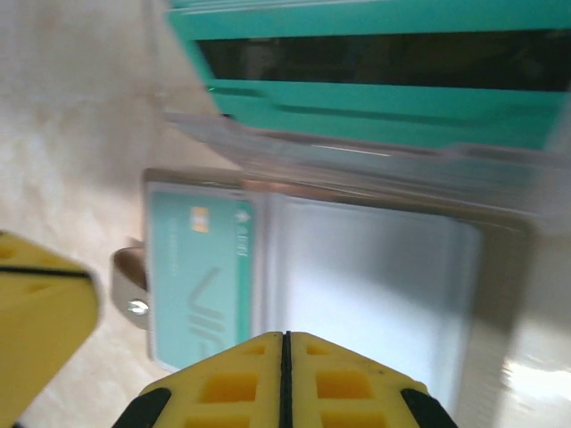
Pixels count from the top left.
Compute the depth of point (x=224, y=185) in camera coordinates.
~14.9 centimeters

i need the depth for the card holder at (x=375, y=295)
~11.6 centimeters

Of the two, point (x=476, y=384) and point (x=270, y=164), which is closest to the camera?
Point (x=476, y=384)

Could you estimate how far point (x=209, y=317) is from the camera?
~15.5 centimeters

Which one is closer to the lens, point (x=20, y=168) or point (x=82, y=20), in this image?
Point (x=82, y=20)

Give the depth of point (x=563, y=147) relative to the camera.
~9.1 centimeters

